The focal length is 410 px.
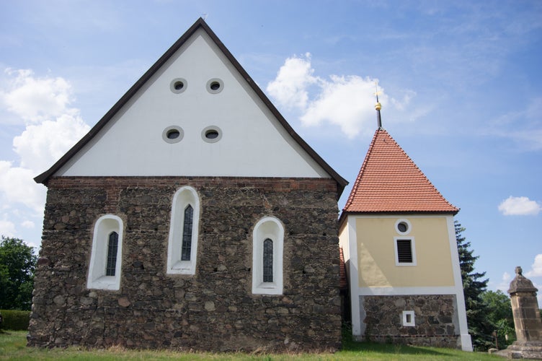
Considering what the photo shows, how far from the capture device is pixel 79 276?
36.4ft

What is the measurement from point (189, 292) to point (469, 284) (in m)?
17.3

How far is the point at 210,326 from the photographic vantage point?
10609mm

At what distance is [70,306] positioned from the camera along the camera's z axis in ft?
35.7

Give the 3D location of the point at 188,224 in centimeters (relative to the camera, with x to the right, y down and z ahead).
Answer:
(-234, 124, 1170)

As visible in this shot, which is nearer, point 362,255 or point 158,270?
point 158,270

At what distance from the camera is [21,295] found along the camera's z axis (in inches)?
1345

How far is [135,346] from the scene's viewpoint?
10.5 m

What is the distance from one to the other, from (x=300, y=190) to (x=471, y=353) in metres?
7.55

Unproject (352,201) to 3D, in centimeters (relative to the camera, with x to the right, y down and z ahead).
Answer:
(323, 84, 1631)

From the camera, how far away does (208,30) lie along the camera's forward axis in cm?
1302

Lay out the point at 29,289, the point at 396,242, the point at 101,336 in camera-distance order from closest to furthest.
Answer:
the point at 101,336 → the point at 396,242 → the point at 29,289

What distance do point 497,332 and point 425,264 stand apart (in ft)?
41.2

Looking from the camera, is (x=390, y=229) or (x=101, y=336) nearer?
(x=101, y=336)

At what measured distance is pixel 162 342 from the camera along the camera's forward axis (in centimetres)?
1052

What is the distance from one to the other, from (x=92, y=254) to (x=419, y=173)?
42.1 ft

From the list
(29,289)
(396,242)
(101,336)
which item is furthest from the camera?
(29,289)

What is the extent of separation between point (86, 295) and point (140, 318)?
161cm

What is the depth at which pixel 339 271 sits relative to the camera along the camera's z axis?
10.9m

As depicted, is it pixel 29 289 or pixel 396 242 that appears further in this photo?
pixel 29 289

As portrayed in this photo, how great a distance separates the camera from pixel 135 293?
10.9m

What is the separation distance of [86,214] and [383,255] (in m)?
10.3

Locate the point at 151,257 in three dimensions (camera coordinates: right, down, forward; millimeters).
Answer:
(-3236, 2082, 11195)
